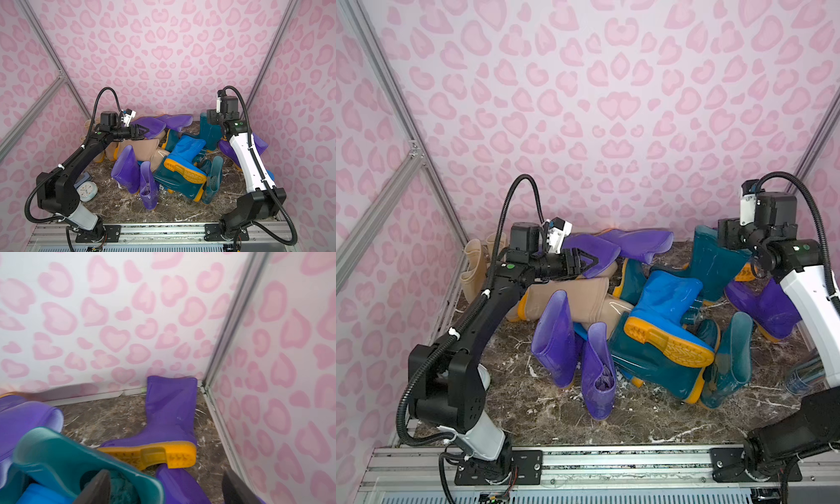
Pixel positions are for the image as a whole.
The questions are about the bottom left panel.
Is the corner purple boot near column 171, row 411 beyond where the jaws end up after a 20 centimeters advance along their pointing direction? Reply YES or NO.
YES

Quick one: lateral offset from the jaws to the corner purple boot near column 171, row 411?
Probably 14 millimeters right.

